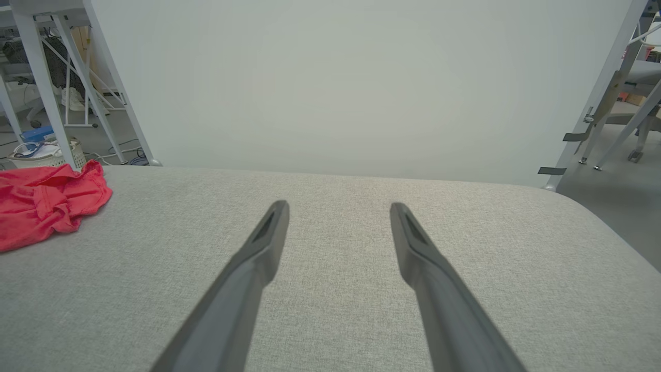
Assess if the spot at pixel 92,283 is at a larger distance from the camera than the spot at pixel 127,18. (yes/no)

No

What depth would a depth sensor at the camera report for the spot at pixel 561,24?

The camera is 46.3 cm from the spot at pixel 561,24.

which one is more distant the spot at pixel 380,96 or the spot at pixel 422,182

The spot at pixel 380,96 lies farther out.

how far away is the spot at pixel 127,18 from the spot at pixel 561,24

~95.7 cm

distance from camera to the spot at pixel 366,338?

I'd estimate 21.9 cm.

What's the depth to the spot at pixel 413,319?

About 23.3 cm from the camera.

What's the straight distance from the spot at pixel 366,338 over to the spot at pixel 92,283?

Just about 30.1 cm.

